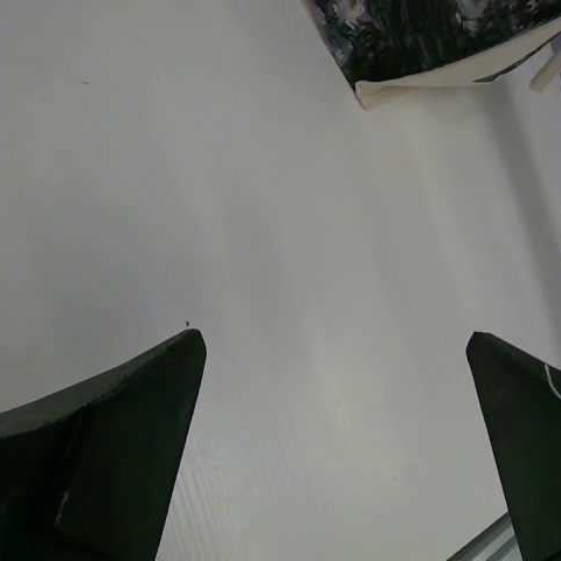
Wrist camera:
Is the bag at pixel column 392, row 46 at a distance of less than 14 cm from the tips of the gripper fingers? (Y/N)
N
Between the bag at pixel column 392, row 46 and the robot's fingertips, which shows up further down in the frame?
the robot's fingertips
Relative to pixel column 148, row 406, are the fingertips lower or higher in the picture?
higher
